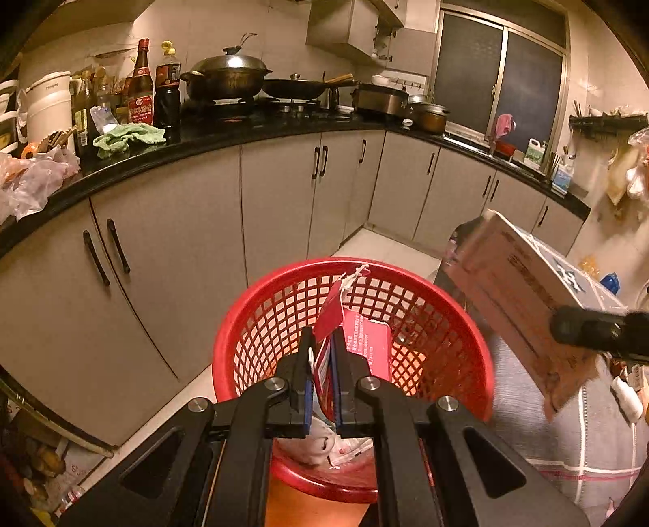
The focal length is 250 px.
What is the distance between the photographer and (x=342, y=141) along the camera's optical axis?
97.8cm

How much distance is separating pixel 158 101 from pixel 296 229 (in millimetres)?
698

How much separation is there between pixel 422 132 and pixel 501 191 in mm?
644

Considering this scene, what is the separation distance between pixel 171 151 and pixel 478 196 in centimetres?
151.1

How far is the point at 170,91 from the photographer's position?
46.0 centimetres

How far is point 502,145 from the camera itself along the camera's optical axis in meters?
1.343

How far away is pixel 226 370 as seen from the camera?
139 mm

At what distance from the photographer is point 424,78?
1.391 metres

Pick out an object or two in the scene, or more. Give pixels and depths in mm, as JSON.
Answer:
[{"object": "cabinets", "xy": [170, 227], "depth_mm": 480}, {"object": "cardboard box", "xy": [523, 300], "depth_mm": 103}]

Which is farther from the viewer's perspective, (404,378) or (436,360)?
(404,378)

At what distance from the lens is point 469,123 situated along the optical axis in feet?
4.817

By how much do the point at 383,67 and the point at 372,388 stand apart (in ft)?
7.363

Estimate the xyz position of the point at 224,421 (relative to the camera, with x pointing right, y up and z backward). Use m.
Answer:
(-0.030, -0.047, -0.063)

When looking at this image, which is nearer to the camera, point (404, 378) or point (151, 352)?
point (404, 378)

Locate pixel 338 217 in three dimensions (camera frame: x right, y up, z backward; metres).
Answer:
(0.082, 0.273, -1.298)

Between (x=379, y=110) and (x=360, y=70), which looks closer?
(x=379, y=110)

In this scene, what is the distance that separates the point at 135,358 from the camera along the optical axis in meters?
0.496

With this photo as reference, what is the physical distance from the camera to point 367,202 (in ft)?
5.228
